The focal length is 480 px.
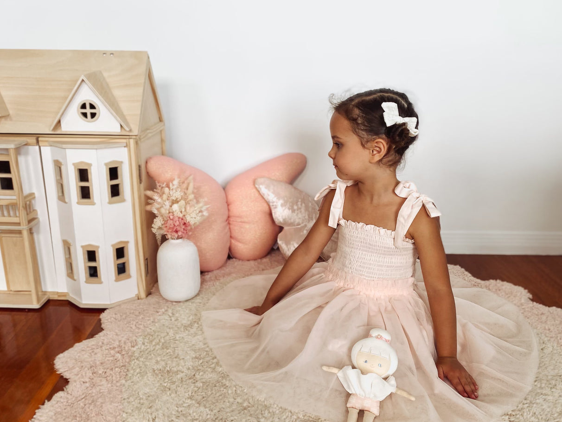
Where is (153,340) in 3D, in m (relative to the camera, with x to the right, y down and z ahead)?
(-0.37, 0.38, 1.41)

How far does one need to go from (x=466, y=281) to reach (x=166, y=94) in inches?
54.7

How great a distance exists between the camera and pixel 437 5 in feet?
6.30

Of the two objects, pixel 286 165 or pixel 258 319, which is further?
pixel 286 165

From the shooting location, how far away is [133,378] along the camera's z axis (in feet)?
4.09

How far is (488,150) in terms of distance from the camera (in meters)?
2.10

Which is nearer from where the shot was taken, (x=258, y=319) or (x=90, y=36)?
(x=258, y=319)

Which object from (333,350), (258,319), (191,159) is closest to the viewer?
(333,350)

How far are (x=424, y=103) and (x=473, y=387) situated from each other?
1.23 meters

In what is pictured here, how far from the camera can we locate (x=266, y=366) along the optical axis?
125 centimetres

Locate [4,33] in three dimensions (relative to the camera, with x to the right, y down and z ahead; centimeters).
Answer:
(-110, -71, 190)

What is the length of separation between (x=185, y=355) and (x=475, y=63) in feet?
5.22

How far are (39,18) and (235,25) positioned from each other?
0.78 meters

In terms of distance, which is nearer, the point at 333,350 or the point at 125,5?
the point at 333,350

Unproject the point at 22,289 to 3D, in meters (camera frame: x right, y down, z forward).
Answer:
(-0.89, 0.27, 1.65)

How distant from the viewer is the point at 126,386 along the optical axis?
1217 mm

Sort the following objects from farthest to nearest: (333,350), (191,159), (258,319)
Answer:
(191,159) > (258,319) > (333,350)

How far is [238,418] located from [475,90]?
5.28 ft

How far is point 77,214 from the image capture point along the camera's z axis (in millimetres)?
1523

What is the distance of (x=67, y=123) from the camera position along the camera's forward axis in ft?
4.94

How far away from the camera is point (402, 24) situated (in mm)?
1938

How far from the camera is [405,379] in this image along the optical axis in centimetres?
115

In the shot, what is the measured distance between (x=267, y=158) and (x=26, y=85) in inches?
37.7
